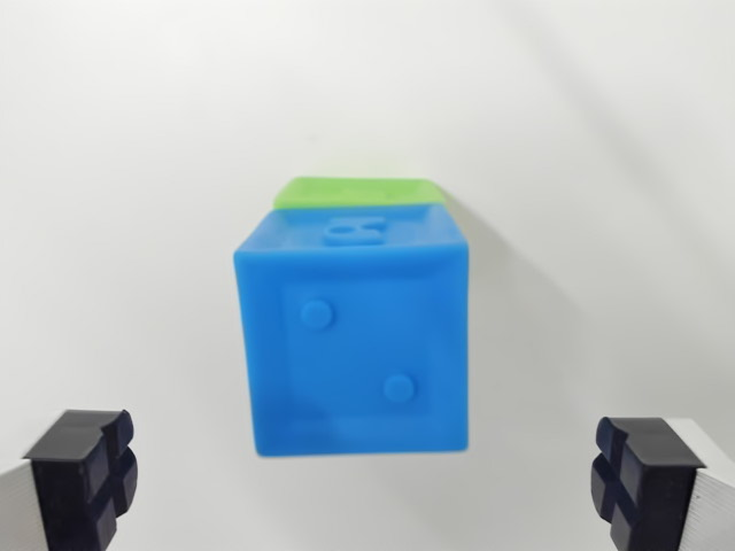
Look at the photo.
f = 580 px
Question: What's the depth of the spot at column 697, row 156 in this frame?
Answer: About 22.4 centimetres.

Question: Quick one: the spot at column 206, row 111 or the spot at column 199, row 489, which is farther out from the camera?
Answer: The farther one is the spot at column 199, row 489.

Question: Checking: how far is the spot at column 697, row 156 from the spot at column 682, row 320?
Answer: 6.7 centimetres

